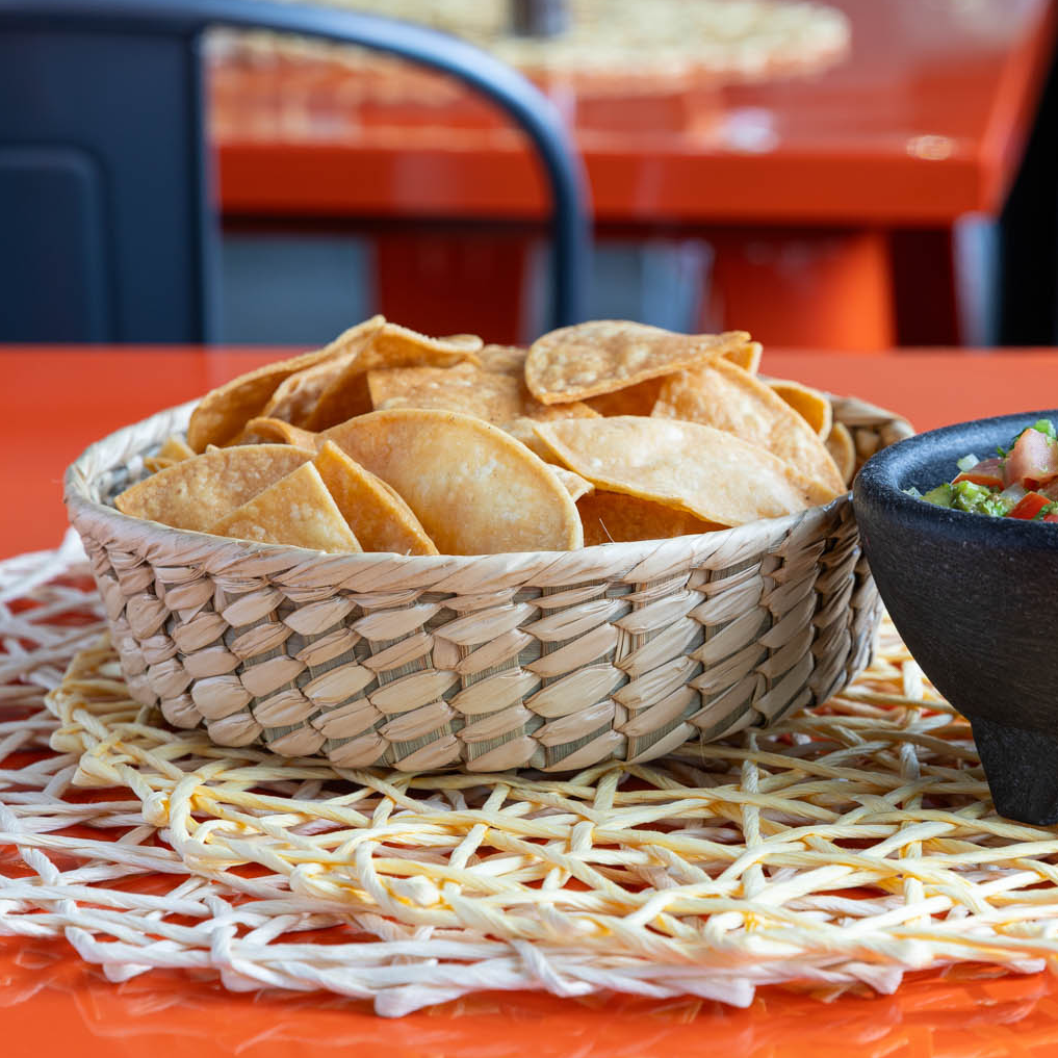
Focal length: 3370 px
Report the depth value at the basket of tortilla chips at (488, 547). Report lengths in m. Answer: Approx. 0.857 m.
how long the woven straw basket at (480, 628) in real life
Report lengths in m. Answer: Approx. 0.191 m.
